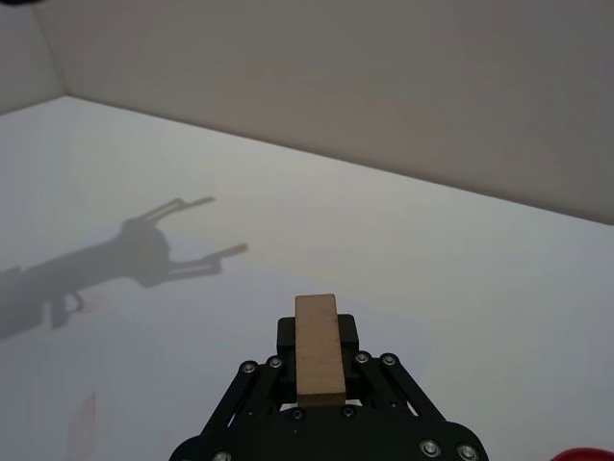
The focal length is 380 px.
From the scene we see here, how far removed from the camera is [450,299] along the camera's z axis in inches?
10.55

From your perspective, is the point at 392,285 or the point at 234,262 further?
the point at 234,262

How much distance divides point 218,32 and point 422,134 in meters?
0.26

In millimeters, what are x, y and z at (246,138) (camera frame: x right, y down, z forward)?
(-79, -122, 498)

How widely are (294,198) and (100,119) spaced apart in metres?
0.39

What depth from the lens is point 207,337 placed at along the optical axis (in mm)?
244

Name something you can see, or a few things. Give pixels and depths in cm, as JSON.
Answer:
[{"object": "stamp", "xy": [318, 350], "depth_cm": 14.5}]

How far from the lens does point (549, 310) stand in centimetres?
25.8

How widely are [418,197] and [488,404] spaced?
0.697ft

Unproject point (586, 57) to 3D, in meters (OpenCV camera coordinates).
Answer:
(0.208, -0.129, 0.281)

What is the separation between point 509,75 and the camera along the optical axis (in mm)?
313

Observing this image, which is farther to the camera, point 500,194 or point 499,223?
point 500,194

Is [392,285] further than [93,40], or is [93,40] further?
[93,40]

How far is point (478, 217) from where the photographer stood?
13.65 inches

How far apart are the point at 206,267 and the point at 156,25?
36.5cm

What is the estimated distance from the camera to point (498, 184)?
370mm

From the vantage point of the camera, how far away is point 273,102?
17.94 inches

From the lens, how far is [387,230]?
335mm
